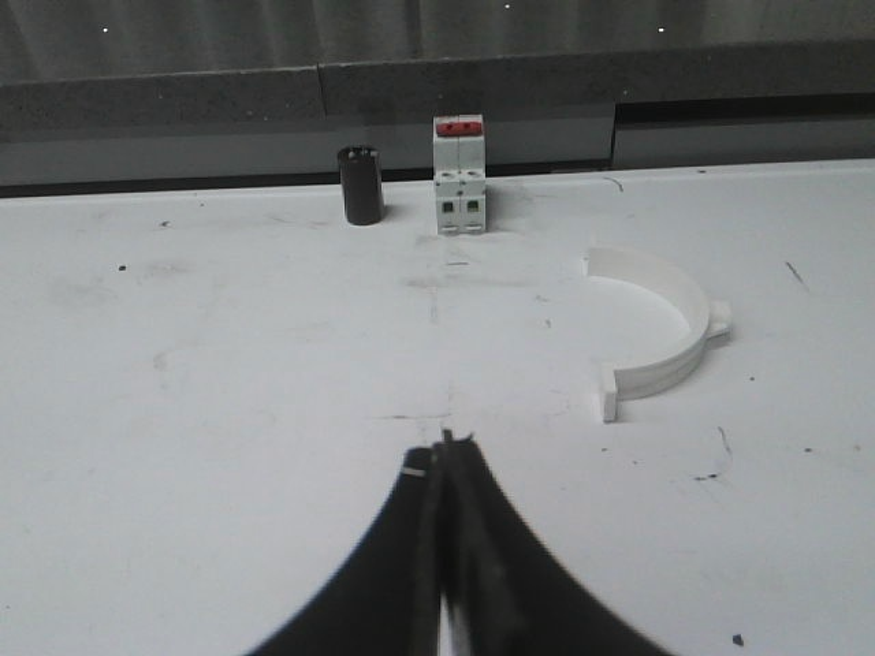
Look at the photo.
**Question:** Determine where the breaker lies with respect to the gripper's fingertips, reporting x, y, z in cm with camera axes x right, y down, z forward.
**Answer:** (1.5, -14.5, 34.3)

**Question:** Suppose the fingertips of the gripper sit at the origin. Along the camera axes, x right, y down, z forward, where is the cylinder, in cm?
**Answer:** (-5.6, -13.9, 36.0)

